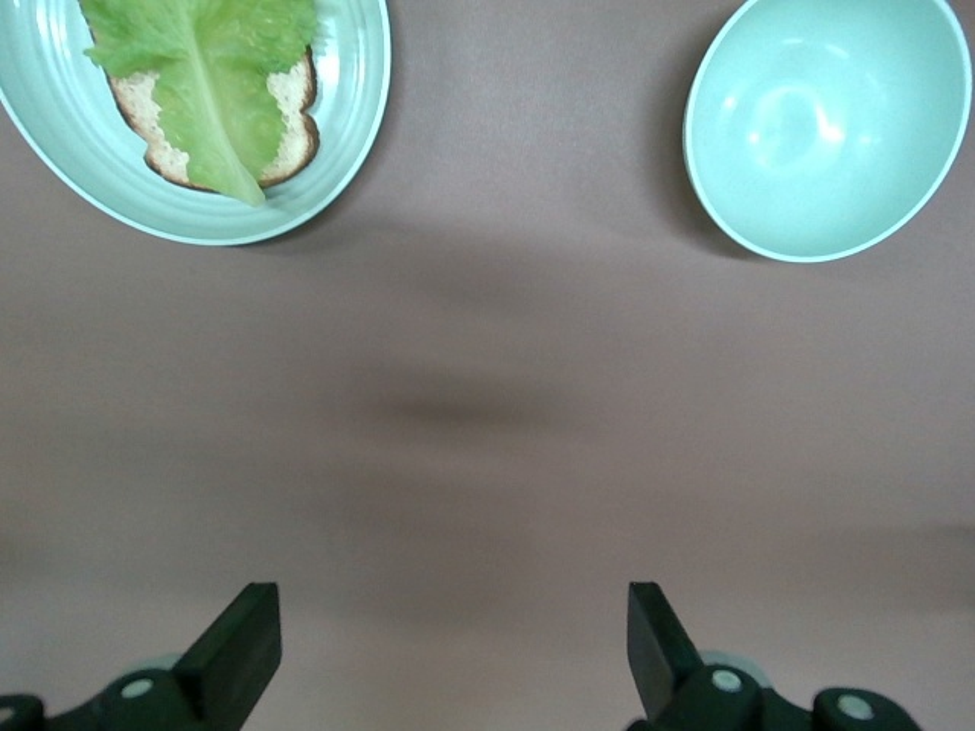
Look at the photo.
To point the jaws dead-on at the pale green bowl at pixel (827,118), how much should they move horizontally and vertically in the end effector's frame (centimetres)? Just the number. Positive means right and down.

19.1, -18.6

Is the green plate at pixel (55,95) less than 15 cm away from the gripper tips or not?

no

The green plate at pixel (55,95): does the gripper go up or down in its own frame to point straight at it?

up

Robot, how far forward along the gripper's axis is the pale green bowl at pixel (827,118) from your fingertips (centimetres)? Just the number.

16.9

